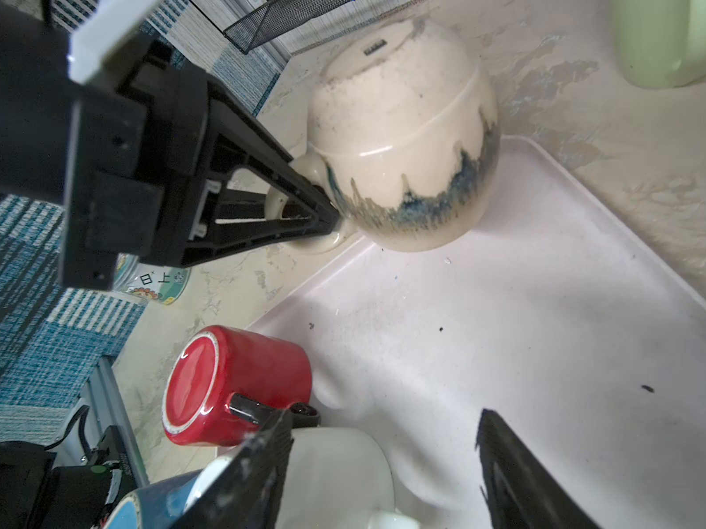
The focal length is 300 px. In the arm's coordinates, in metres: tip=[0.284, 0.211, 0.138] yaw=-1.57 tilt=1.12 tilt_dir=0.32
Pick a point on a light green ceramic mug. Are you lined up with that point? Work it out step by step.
Light green ceramic mug: at (676, 37)
Going straight down, the gripper lands at: (489, 442)
Gap right in the image ≈ 0.158 m
Gap up in the image ≈ 0.186 m
Image right, in the arm's axes = (cos(yaw), sin(yaw)) = (cos(-1.57), sin(-1.57)) = (0.001, -1.000)
Image up, in the arm's axes = (-sin(yaw), cos(yaw)) = (1.000, 0.001)
Move = gap right × image right + gap up × image up = 0.158 × (0.001, -1.000) + 0.186 × (1.000, 0.001) = (0.186, -0.158) m
Goal = tip + move = (0.284, 0.211) + (0.186, -0.158) = (0.470, 0.053) m
Distance to move = √(0.186² + (-0.158)²) = 0.244 m
Lined up (within 0.02 m)? 0.244 ≥ 0.02, so no
